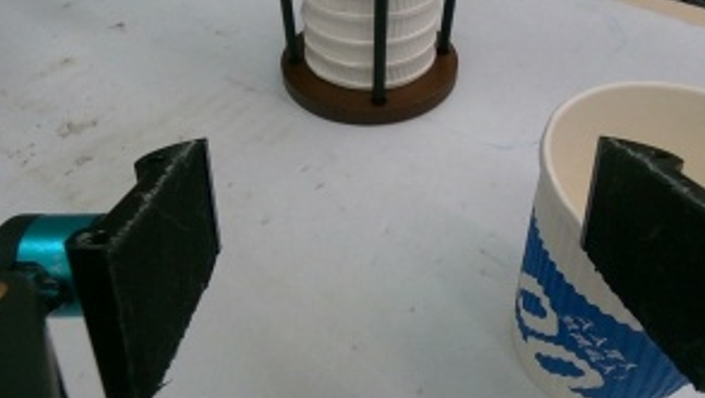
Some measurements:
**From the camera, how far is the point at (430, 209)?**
Looks like 24.4 centimetres.

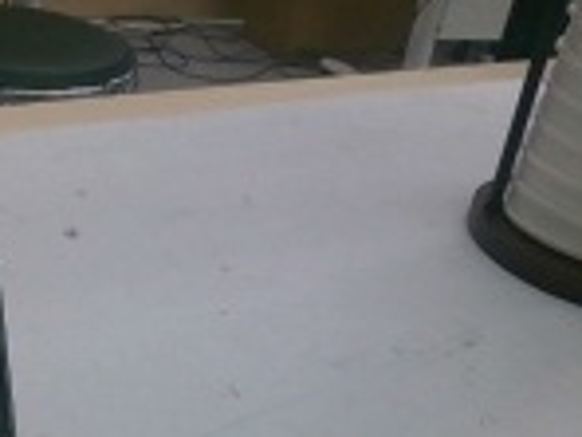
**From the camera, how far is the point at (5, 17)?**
Looks like 124.4 centimetres.

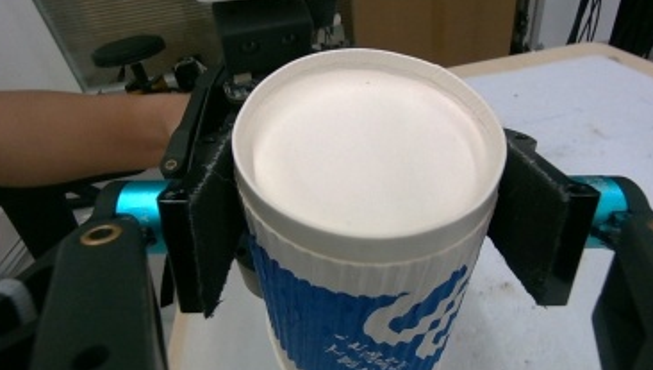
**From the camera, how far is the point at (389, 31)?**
Looks like 174.5 centimetres.

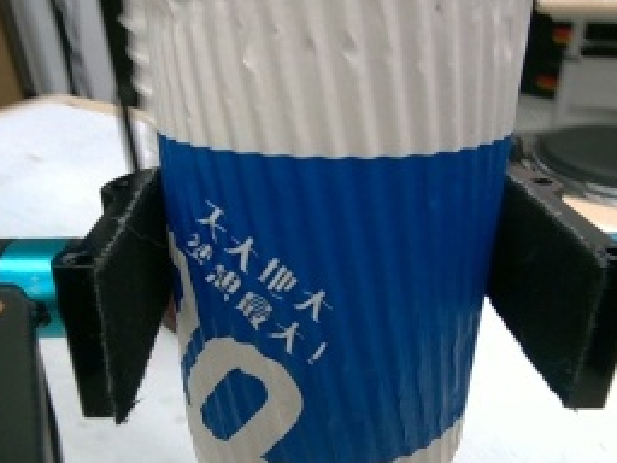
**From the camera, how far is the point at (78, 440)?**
Looks like 22.3 centimetres.

